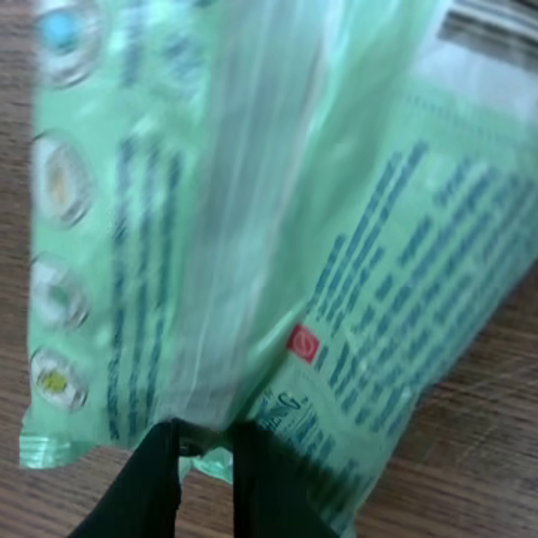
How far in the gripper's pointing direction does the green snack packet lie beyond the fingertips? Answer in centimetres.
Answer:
0.7 cm
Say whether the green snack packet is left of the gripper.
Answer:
no
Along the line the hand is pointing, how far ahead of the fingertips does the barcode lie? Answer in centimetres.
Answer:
1.1 cm
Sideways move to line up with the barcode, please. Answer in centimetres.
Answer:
right: 5.1 cm
